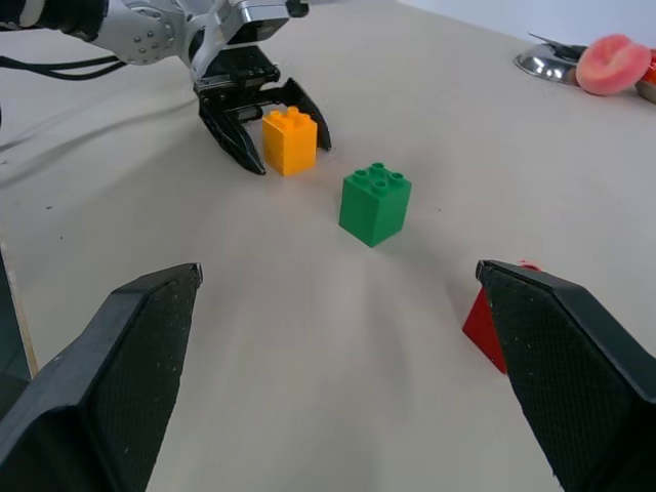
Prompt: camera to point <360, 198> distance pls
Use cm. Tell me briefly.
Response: It's roughly 25.5 centimeters from the lens.

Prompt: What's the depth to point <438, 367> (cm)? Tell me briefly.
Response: 20.5 centimeters.

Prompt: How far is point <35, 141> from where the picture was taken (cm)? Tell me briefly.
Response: 35.7 centimeters or so.

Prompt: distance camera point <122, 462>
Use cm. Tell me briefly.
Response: Point <122, 462> sits about 6.1 centimeters away.

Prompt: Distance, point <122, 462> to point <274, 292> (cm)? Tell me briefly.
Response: The distance is about 17.8 centimeters.

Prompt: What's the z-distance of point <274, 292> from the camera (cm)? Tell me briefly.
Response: 23.9 centimeters.

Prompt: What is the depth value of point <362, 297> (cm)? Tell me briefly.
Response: It's 23.9 centimeters away.

